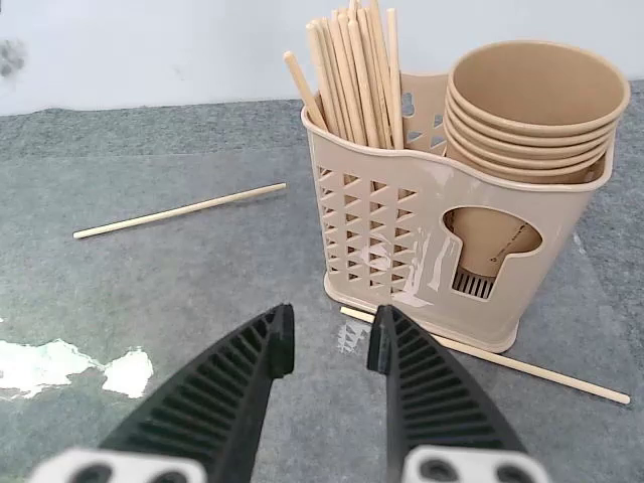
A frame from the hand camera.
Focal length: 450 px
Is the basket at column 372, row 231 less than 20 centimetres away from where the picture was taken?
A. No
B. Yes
A

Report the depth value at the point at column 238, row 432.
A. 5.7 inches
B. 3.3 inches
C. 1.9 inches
B

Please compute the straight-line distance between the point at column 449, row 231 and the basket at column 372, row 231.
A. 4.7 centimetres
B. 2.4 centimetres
A

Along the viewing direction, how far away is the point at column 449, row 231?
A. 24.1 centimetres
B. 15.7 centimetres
A

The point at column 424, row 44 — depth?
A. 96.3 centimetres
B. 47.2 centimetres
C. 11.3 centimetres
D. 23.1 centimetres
B

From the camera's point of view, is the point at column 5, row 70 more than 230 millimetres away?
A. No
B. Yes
B

